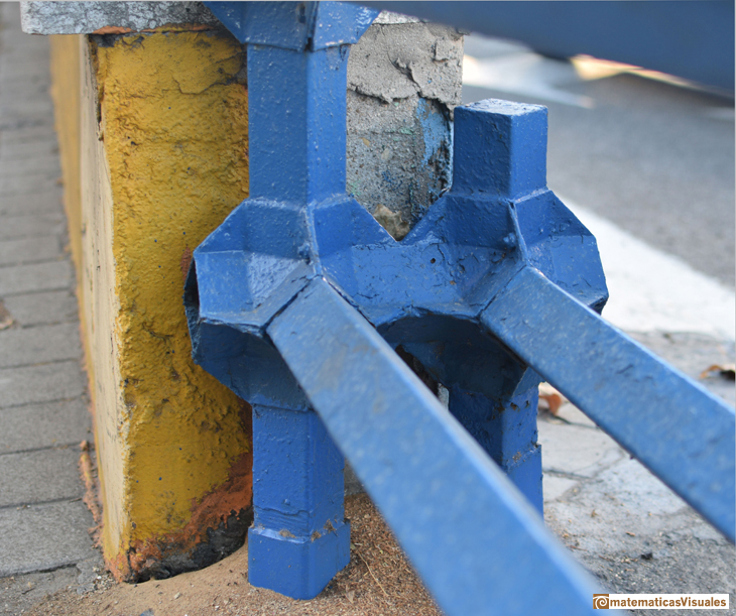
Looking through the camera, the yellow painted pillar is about 734 millimeters away.
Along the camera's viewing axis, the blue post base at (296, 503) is 721 millimeters out.
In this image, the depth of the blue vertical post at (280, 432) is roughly 717 millimeters.
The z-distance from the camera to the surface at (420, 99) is 793 millimeters.
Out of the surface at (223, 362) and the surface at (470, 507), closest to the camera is the surface at (470, 507).
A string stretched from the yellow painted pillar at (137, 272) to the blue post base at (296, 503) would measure 176 millimeters.
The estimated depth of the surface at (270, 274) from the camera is 678 millimeters.
